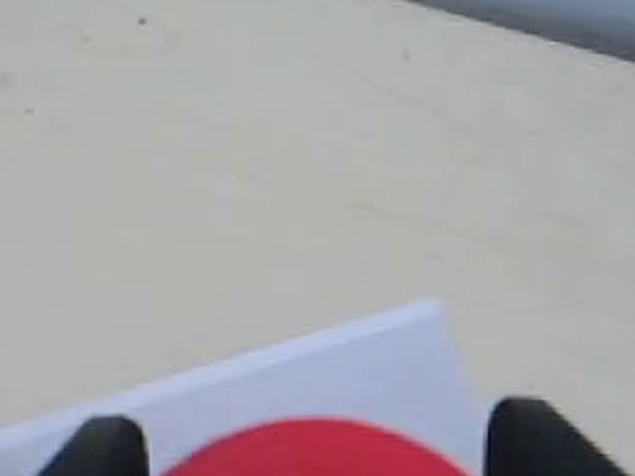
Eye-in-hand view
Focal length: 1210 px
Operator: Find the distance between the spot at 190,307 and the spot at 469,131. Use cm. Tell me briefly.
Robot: The distance separating the spot at 190,307 and the spot at 469,131 is roughly 6.7 cm.
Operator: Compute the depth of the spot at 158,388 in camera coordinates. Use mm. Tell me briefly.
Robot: The spot at 158,388 appears at a camera distance of 223 mm.
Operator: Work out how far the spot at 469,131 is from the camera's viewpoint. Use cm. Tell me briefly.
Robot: Seen from the camera, the spot at 469,131 lies at a depth of 24.5 cm.
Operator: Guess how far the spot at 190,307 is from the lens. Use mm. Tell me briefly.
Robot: The spot at 190,307 lies at roughly 230 mm from the camera.
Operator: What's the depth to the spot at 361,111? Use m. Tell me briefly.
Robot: The spot at 361,111 appears at a camera distance of 0.248 m.
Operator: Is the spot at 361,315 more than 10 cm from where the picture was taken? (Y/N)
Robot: Y
